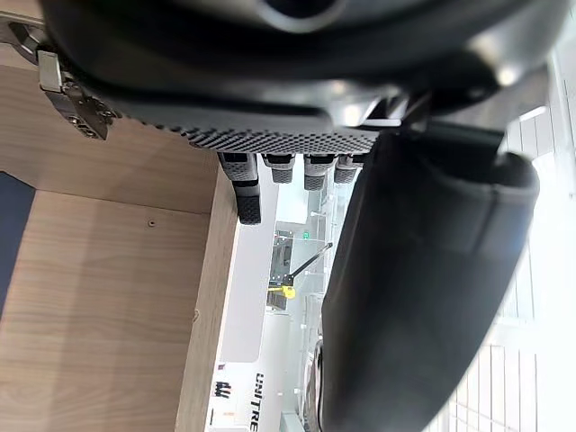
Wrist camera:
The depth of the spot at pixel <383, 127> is 6.1 cm.
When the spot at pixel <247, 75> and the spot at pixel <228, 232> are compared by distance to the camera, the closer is the spot at pixel <247, 75>.
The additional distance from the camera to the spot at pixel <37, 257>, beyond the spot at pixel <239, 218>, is 23.1 cm.
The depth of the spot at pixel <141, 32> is 4.0 cm.
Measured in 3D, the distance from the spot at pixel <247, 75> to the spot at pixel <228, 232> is 13.0 cm.
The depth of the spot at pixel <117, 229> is 43.1 cm.
